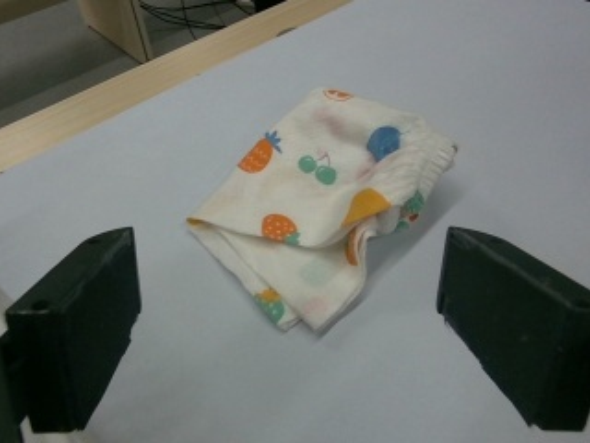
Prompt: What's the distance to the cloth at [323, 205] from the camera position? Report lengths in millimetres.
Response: 279 millimetres

